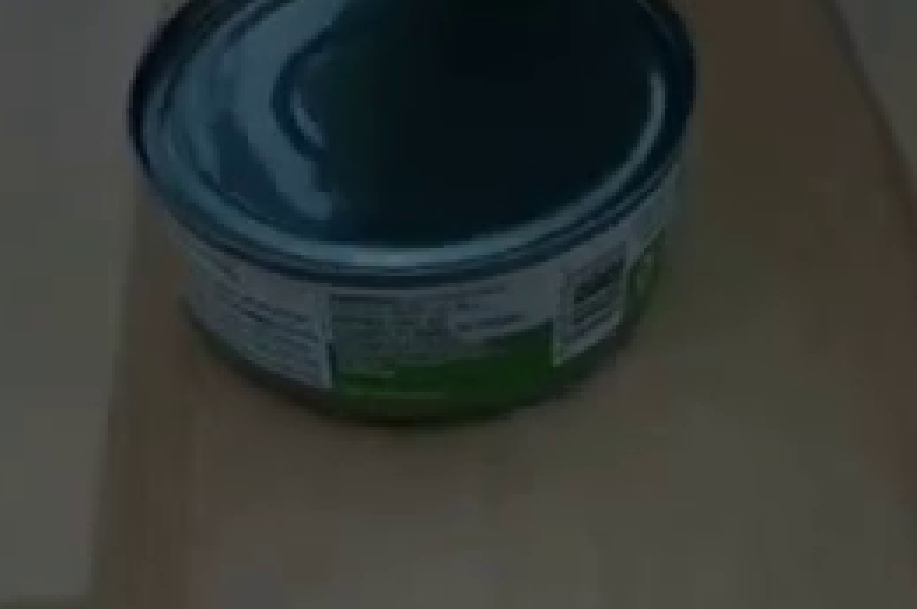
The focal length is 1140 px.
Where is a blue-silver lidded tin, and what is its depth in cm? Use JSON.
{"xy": [418, 162], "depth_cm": 16.3}
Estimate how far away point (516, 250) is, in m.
0.154
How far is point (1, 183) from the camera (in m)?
0.212
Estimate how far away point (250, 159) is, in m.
0.165
